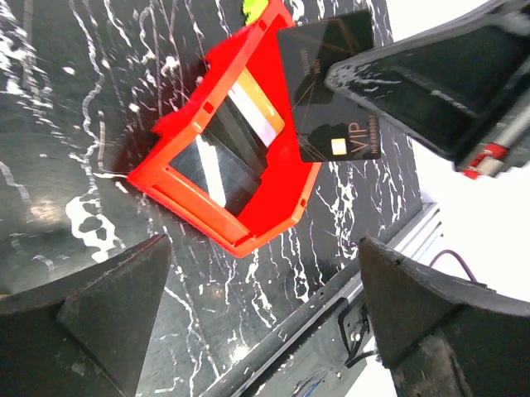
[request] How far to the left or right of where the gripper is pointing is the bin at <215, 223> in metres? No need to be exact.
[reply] 0.04 m to the left
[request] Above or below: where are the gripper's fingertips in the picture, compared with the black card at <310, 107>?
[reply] below
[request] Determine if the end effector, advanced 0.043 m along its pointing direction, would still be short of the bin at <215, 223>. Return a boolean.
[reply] true
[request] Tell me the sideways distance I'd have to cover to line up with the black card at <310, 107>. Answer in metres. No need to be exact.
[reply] 0.03 m to the right
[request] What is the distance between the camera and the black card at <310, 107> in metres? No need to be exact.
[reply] 0.20 m
